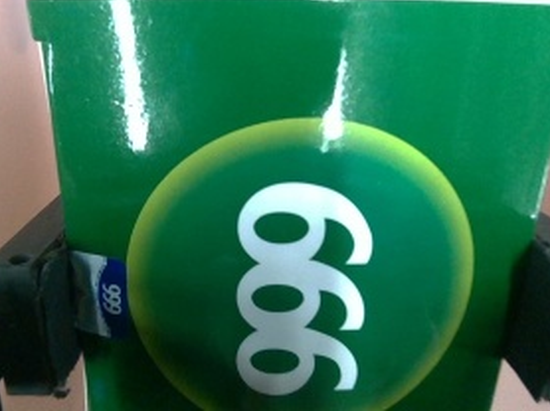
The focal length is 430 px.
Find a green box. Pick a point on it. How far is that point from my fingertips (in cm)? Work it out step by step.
Where the fingertips would meet: at (276, 198), depth ≈ 11.2 cm
Green box: at (307, 182), depth ≈ 6.4 cm
Forward = object depth - fingertip depth = 6.4 - 11.2 = -4.8 cm
Right of the fingertips ≈ 0.1 cm
Down from the fingertips ≈ -0.5 cm
Distance = sqrt(forward^2 + right^2 + down^2) = sqrt((-4.8)^2 + 0.1^2 + (-0.5)^2) = 4.8 cm
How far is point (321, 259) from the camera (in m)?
0.07
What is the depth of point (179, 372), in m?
0.08
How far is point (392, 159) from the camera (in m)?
0.06
